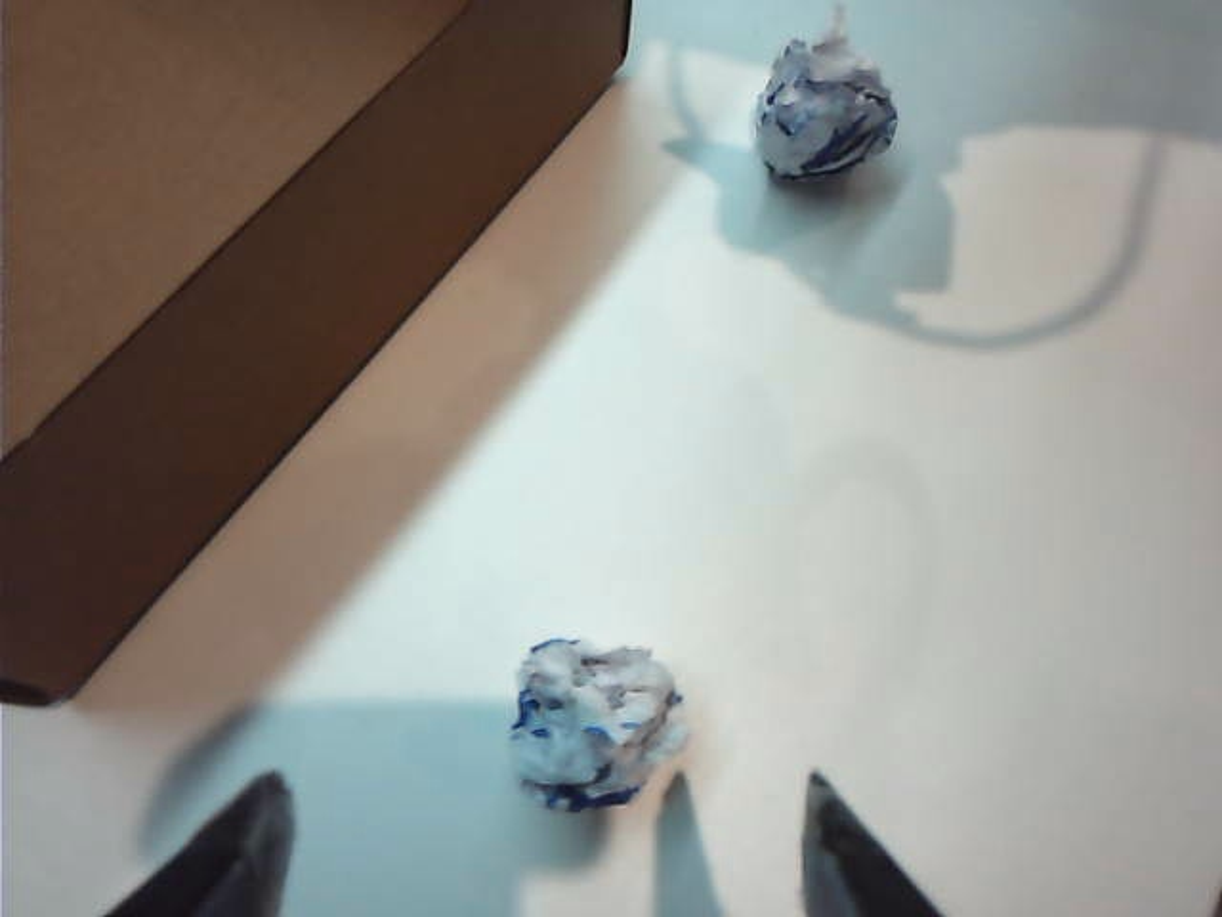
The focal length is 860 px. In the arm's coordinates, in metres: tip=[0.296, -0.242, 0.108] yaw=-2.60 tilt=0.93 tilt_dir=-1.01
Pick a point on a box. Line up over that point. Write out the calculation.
Box: pixel (188, 287)
Going straight down, the gripper lands at: (582, 829)
Gap right in the picture ≈ -0.063 m
Gap up in the picture ≈ 0.076 m
Picture right, in the arm's axes = (cos(yaw), sin(yaw)) = (cos(-2.60), sin(-2.60)) = (-0.857, -0.516)
Picture up, in the arm's axes = (-sin(yaw), cos(yaw)) = (0.516, -0.857)
Move = gap right · picture right + gap up · picture up = -0.063 · (-0.857, -0.516) + 0.076 · (0.516, -0.857) = (0.093, -0.033) m
Target = tip + move = (0.296, -0.242) + (0.093, -0.033) = (0.389, -0.275) m
Distance to move = √(0.093² + (-0.033)²) = 0.099 m
Lined up already (within 0.02 m)? 0.099 ≥ 0.02, so no
